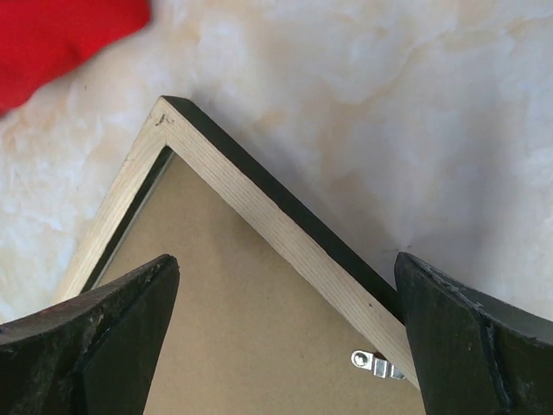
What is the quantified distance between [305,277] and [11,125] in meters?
0.216

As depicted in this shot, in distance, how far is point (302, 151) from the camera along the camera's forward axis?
0.532 feet

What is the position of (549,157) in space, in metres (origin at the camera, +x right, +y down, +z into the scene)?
(0.094, -0.017, 0.123)

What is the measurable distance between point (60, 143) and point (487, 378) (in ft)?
0.789

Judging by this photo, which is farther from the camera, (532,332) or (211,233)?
(211,233)

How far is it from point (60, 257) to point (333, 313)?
182mm

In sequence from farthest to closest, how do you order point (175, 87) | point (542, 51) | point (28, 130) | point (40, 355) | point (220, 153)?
point (28, 130), point (175, 87), point (220, 153), point (542, 51), point (40, 355)

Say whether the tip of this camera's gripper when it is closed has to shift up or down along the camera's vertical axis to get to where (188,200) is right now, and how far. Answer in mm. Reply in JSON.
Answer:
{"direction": "up", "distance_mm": 25}

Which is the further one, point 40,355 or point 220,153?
point 220,153

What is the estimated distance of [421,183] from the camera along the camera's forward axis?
14.3 cm

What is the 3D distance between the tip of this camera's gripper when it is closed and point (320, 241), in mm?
16

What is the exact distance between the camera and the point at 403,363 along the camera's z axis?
142 mm

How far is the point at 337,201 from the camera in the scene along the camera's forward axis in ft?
0.521

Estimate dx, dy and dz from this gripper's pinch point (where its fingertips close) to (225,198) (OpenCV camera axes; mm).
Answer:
(-26, -25, 15)

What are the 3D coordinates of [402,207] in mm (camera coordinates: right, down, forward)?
(51, 0, 147)

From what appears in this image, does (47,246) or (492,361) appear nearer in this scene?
(492,361)

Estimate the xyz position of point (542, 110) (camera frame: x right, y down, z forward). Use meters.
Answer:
(0.091, -0.033, 0.122)

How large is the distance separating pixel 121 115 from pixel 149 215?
5.5 centimetres

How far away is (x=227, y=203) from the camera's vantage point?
17.9 cm

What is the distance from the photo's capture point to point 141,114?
19.7cm

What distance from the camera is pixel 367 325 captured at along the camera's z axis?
0.145 meters

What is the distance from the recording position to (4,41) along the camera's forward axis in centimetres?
18.6

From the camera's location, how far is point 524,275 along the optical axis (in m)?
0.132

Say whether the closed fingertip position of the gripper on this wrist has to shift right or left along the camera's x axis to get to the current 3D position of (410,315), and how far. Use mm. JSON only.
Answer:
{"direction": "right", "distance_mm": 43}

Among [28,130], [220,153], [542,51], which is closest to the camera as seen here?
[542,51]

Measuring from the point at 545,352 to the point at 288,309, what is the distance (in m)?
0.123

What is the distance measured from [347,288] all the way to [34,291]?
0.228 meters
